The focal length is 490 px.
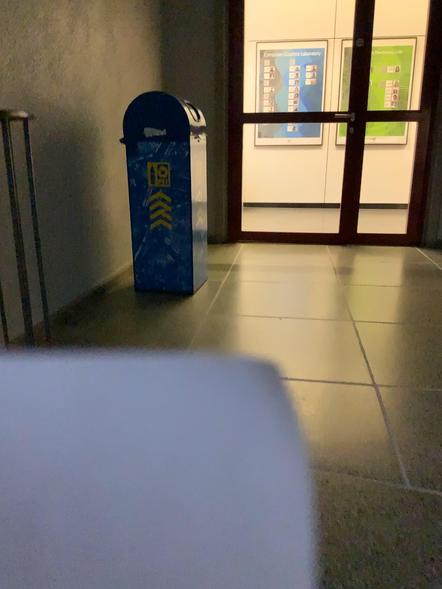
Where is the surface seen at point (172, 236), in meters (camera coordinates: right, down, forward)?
(-0.27, -0.29, 2.77)

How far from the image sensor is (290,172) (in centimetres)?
428

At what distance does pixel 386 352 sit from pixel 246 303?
873mm

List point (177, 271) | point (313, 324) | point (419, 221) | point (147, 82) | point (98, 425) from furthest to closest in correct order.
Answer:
point (419, 221) → point (147, 82) → point (177, 271) → point (313, 324) → point (98, 425)

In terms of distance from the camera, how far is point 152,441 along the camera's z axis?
155 cm

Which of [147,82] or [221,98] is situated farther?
[221,98]

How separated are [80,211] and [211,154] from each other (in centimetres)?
196

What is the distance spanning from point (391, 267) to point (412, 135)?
50.0 inches

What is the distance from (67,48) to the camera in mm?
2334

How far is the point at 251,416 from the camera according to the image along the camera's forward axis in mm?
1618

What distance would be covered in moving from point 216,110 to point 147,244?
1898mm

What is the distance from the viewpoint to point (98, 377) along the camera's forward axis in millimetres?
1815

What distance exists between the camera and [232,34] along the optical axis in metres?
4.00

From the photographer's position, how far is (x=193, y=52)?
404 centimetres

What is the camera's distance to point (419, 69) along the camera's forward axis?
12.6 ft

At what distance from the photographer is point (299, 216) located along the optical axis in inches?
172

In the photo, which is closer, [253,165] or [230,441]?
[230,441]

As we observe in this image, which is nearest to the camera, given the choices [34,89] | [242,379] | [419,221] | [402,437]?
[402,437]

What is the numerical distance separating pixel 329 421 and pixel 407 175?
3109mm

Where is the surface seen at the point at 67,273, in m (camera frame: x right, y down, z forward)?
(-0.76, -0.07, 2.43)

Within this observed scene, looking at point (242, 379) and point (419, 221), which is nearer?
point (242, 379)

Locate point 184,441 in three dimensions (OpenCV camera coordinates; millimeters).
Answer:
(-113, 483, 1542)

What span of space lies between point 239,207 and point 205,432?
3021 mm
